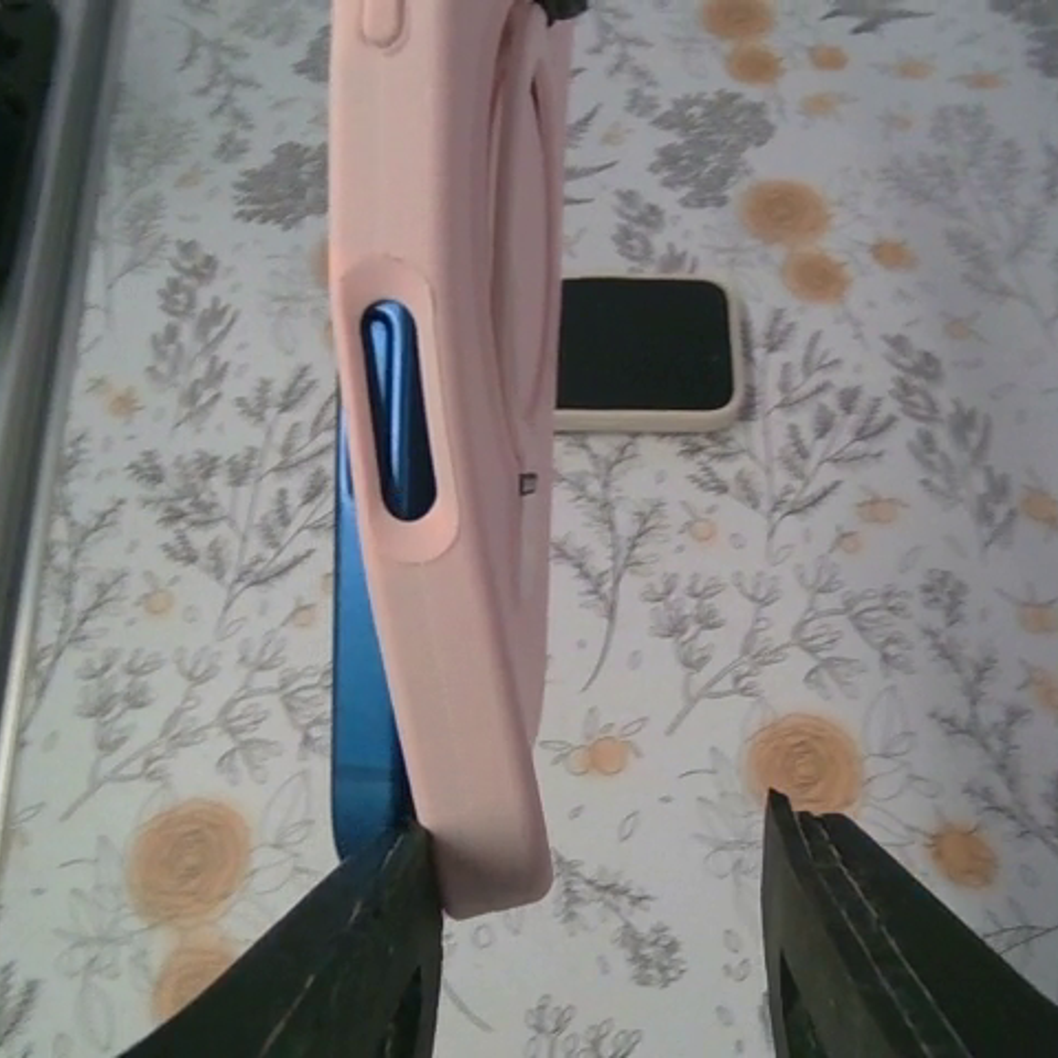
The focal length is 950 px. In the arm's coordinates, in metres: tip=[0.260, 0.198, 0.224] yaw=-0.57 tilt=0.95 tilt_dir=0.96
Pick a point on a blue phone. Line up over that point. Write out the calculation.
Blue phone: pixel (364, 739)
Going straight down, the gripper lands at: (593, 1000)
Offset right in the image ≈ -0.025 m
Offset up in the image ≈ 0.010 m
Image right, in the arm's axes = (cos(yaw), sin(yaw)) = (cos(-0.57), sin(-0.57)) = (0.842, -0.540)
Image up, in the arm's axes = (-sin(yaw), cos(yaw)) = (0.540, 0.842)
Move = offset right × image right + offset up × image up = -0.025 × (0.842, -0.540) + 0.010 × (0.540, 0.842) = (-0.016, 0.022) m
Target = tip + move = (0.260, 0.198) + (-0.016, 0.022) = (0.244, 0.220) m
Distance to move = √((-0.016)² + 0.022²) = 0.027 m
Lined up already (within 0.02 m)? 0.027 ≥ 0.02, so no
